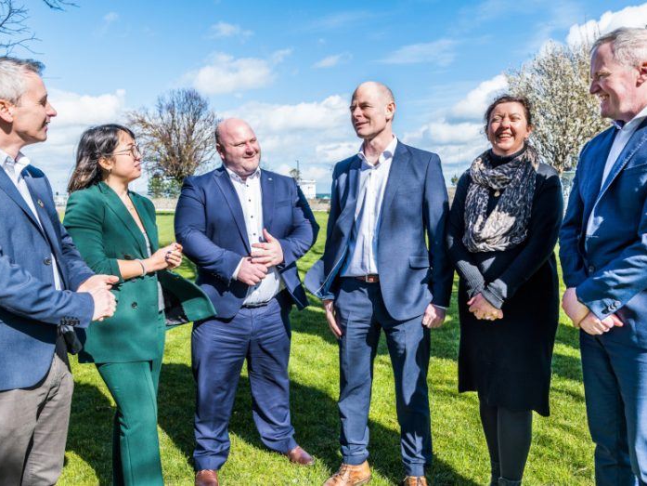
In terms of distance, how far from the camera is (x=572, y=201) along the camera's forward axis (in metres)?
2.94

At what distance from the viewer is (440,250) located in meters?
3.54

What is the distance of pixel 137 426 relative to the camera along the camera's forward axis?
3327 millimetres

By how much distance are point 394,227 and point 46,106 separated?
2.13m

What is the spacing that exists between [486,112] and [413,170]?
0.63m

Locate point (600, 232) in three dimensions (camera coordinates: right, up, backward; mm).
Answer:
(1300, 48, -2565)

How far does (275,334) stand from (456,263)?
5.25 ft

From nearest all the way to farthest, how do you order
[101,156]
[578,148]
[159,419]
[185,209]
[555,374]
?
[101,156] → [185,209] → [159,419] → [555,374] → [578,148]

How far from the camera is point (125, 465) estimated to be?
10.9 ft

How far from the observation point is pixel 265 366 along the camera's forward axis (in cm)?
431

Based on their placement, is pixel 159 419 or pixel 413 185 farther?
pixel 159 419

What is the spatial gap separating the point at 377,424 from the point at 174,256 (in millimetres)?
2626

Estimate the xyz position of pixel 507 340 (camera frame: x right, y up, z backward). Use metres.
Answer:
(1.04, -0.55, -3.09)

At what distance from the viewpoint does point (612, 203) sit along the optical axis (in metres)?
2.53

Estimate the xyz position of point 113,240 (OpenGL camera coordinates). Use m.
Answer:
(-1.27, 0.02, -3.30)

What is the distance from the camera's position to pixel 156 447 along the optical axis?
3.41 meters

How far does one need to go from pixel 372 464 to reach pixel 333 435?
0.68m

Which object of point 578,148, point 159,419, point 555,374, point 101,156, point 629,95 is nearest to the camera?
point 629,95

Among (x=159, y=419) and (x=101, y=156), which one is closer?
(x=101, y=156)

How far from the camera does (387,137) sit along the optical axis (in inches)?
149

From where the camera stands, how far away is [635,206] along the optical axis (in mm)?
2430

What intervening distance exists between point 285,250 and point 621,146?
2.28m
